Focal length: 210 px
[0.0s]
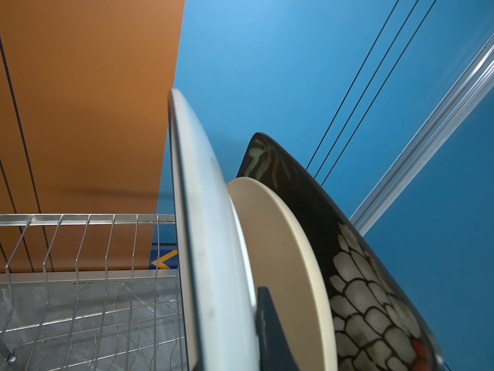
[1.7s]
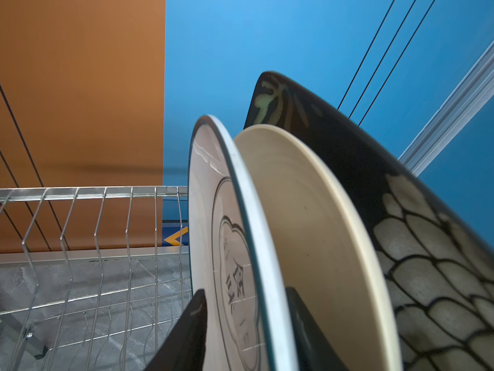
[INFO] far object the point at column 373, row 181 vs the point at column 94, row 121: point at column 94, row 121
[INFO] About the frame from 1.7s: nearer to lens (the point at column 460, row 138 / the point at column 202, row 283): point at column 202, row 283
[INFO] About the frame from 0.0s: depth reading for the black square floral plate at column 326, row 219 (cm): 14.2
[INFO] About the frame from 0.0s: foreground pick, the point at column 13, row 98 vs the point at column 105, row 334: point at column 13, row 98
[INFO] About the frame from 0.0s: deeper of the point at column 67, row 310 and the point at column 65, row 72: point at column 67, row 310
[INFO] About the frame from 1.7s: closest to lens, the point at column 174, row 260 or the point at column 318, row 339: point at column 318, row 339
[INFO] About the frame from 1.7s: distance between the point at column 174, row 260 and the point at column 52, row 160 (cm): 31.0
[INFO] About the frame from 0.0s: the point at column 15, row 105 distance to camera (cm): 29.3
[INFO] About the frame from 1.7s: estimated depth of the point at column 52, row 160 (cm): 35.0
